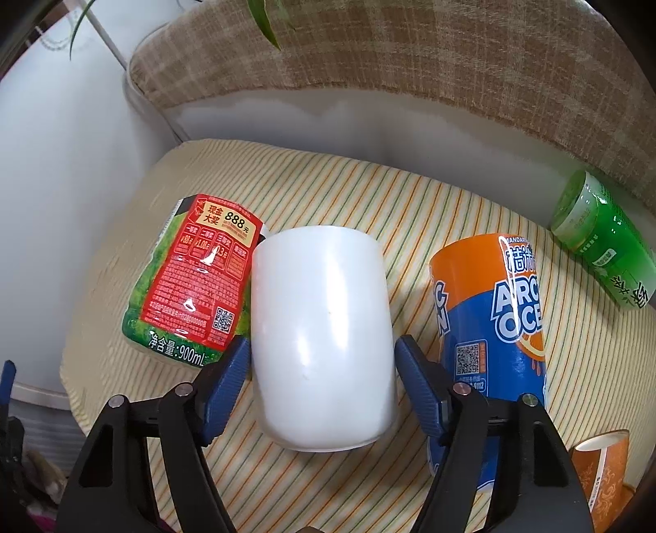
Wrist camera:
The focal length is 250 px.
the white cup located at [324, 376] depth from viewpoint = 3.5 in.
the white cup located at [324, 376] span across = 2.4 in.
